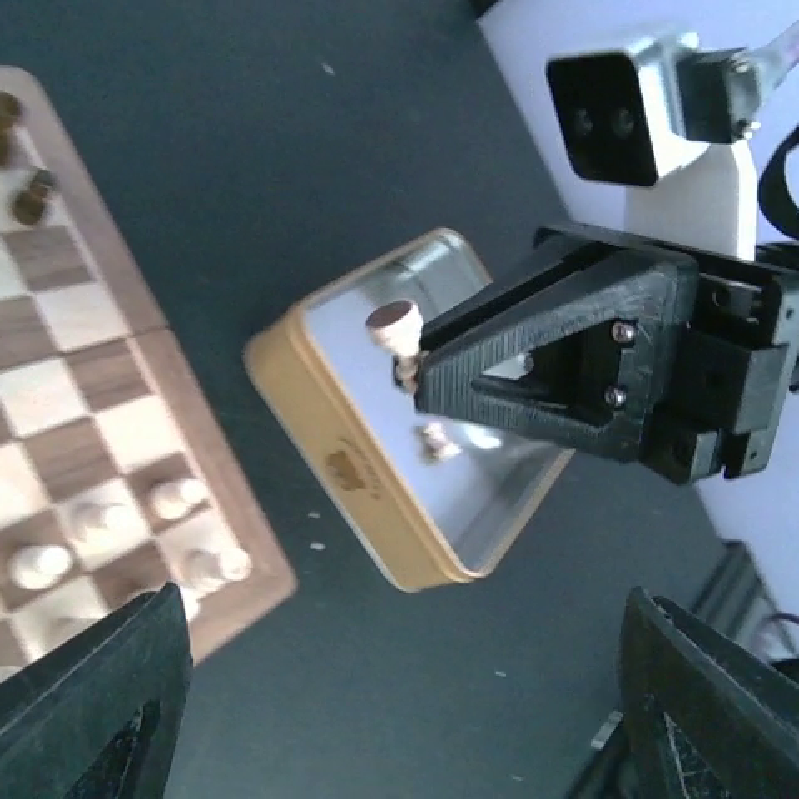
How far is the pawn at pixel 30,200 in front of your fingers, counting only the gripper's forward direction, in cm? Around 21.3 cm.
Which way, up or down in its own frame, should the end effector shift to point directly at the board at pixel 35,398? Down.
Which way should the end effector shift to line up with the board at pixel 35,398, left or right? Left.
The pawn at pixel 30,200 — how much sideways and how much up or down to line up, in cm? 16.3 cm left, 3.0 cm up.
